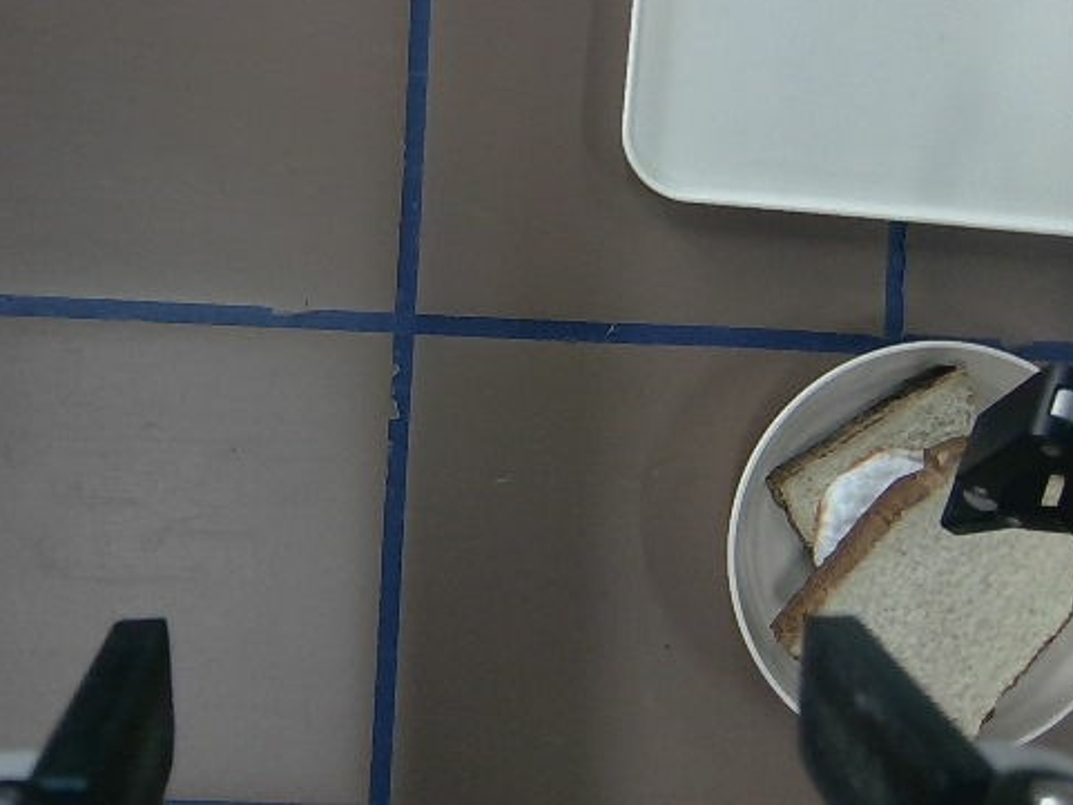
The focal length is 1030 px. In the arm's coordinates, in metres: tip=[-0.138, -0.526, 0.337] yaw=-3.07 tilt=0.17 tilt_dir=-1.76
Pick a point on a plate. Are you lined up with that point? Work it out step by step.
Plate: pixel (770, 560)
Spot straight below the gripper: (399, 428)
Gap right in the image: about 0.179 m
Gap up in the image: about -0.068 m
Image right, in the arm's axes = (cos(yaw), sin(yaw)) = (cos(-3.07), sin(-3.07)) = (-0.997, -0.072)
Image up, in the arm's axes = (-sin(yaw), cos(yaw)) = (0.072, -0.997)
Move = gap right * image right + gap up * image up = 0.179 * (-0.997, -0.072) + (-0.068) * (0.072, -0.997) = (-0.183, 0.055) m
New position = tip + move = (-0.138, -0.526) + (-0.183, 0.055) = (-0.321, -0.471) m
Distance to move = sqrt((-0.183)^2 + 0.055^2) = 0.191 m
Lined up (within 0.02 m)? 0.191 >= 0.02, so no
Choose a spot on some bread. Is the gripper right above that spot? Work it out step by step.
Bread: pixel (962, 609)
Spot straight below the gripper: (399, 428)
Gap right in the image: about 0.251 m
Gap up in the image: about -0.084 m
Image right, in the arm's axes = (cos(yaw), sin(yaw)) = (cos(-3.07), sin(-3.07)) = (-0.997, -0.072)
Image up, in the arm's axes = (-sin(yaw), cos(yaw)) = (0.072, -0.997)
Move = gap right * image right + gap up * image up = 0.251 * (-0.997, -0.072) + (-0.084) * (0.072, -0.997) = (-0.256, 0.066) m
New position = tip + move = (-0.138, -0.526) + (-0.256, 0.066) = (-0.394, -0.460) m
Distance to move = sqrt((-0.256)^2 + 0.066^2) = 0.264 m
Lined up (within 0.02 m)? 0.264 >= 0.02, so no
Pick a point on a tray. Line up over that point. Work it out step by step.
Tray: pixel (868, 36)
Spot straight below the gripper: (399, 428)
Gap right in the image: about 0.234 m
Gap up in the image: about 0.186 m
Image right, in the arm's axes = (cos(yaw), sin(yaw)) = (cos(-3.07), sin(-3.07)) = (-0.997, -0.072)
Image up, in the arm's axes = (-sin(yaw), cos(yaw)) = (0.072, -0.997)
Move = gap right * image right + gap up * image up = 0.234 * (-0.997, -0.072) + 0.186 * (0.072, -0.997) = (-0.220, -0.202) m
New position = tip + move = (-0.138, -0.526) + (-0.220, -0.202) = (-0.358, -0.728) m
Distance to move = sqrt((-0.220)^2 + (-0.202)^2) = 0.299 m
Already lined up (within 0.02 m)? 0.299 >= 0.02, so no
